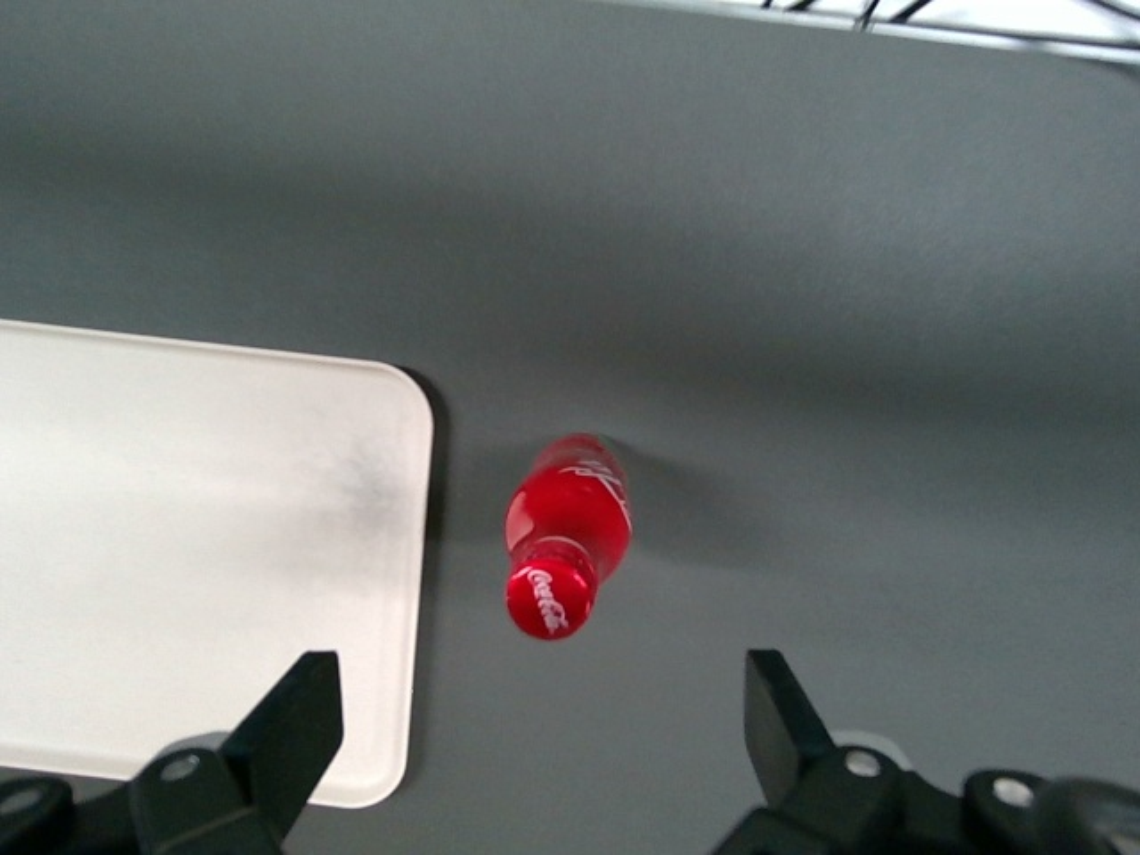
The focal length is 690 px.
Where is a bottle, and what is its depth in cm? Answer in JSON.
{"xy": [567, 515], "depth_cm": 24.6}
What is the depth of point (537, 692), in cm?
40.4
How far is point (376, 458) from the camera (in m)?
0.387
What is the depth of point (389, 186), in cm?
36.9
